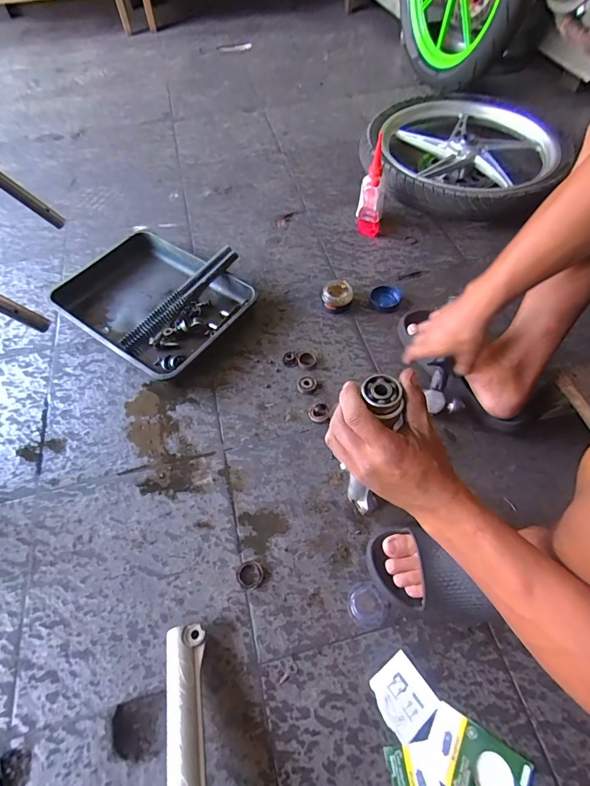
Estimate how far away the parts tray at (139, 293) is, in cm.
78.0
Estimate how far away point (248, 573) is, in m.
0.53
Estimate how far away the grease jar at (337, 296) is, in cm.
79.3
